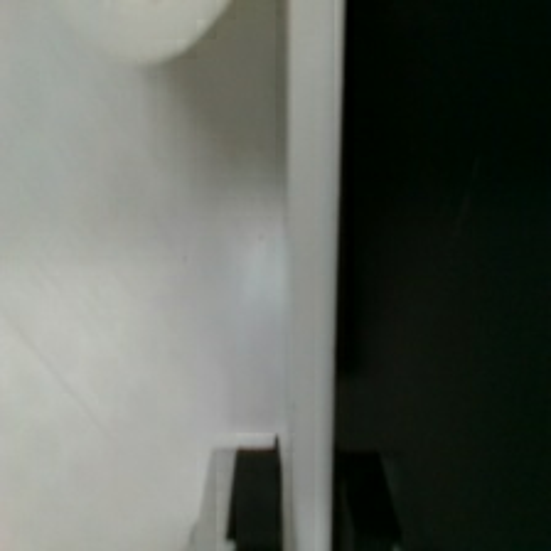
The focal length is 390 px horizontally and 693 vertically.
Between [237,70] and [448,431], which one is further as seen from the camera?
[448,431]

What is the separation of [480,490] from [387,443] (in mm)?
28

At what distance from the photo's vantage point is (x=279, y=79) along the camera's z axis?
75 mm

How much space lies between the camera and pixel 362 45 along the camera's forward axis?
0.08 metres

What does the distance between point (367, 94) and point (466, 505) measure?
70 mm

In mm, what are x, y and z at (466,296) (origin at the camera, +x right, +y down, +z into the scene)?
(43, 3, 91)

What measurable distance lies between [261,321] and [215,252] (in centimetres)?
1.2

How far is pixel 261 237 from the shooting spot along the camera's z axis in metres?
0.07

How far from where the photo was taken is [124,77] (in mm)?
67

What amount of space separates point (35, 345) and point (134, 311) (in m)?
0.03

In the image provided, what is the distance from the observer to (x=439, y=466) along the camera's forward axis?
102 millimetres

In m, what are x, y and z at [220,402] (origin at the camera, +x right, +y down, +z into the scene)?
(-0.012, 0.015, 0.080)

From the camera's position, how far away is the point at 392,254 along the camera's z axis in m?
0.09

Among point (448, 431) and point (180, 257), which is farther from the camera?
point (448, 431)

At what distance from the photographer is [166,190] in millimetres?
67

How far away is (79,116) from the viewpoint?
7.0cm

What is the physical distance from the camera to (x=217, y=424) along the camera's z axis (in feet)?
0.26

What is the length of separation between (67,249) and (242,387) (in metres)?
0.04

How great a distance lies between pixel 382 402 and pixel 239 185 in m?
0.05

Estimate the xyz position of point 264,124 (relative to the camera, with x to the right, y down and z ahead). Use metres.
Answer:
(-0.003, -0.017, 0.078)

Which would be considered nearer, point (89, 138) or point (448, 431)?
point (89, 138)
